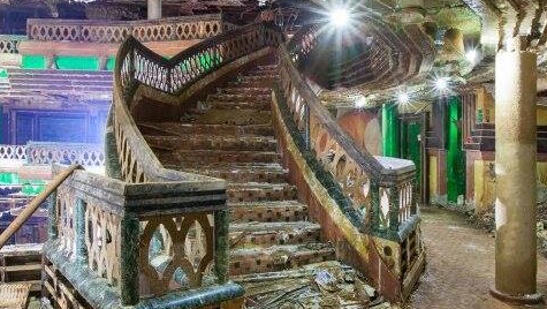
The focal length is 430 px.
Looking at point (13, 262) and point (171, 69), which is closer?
point (13, 262)

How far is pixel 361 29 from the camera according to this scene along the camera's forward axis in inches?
430

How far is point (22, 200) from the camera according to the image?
72.4 feet

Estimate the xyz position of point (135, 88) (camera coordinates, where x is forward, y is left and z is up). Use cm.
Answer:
(865, 267, 128)

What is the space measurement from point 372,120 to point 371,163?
18251mm

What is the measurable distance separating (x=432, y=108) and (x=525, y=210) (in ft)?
46.9

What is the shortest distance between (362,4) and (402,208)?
3.66 m

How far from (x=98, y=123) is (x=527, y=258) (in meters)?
23.3

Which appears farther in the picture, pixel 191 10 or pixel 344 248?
pixel 191 10

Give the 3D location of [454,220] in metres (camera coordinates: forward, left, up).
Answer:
(14.10, -6.15, -2.25)

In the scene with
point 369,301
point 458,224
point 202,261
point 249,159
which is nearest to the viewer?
point 202,261

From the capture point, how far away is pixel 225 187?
3593 millimetres

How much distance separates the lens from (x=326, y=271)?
6.00m

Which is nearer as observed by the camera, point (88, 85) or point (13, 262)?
point (13, 262)

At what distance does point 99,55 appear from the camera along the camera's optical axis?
1827cm

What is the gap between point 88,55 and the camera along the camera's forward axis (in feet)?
60.1

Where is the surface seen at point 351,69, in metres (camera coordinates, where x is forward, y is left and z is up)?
(15.86, -2.94, 3.12)

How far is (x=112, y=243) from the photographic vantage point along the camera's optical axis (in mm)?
3503

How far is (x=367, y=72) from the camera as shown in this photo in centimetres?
1472

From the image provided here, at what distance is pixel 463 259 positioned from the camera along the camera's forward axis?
28.1 ft

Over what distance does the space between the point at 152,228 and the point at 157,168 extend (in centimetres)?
149

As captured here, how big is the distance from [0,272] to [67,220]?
8.84ft

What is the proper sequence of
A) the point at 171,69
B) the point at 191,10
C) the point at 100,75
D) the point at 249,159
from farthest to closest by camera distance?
1. the point at 191,10
2. the point at 100,75
3. the point at 171,69
4. the point at 249,159
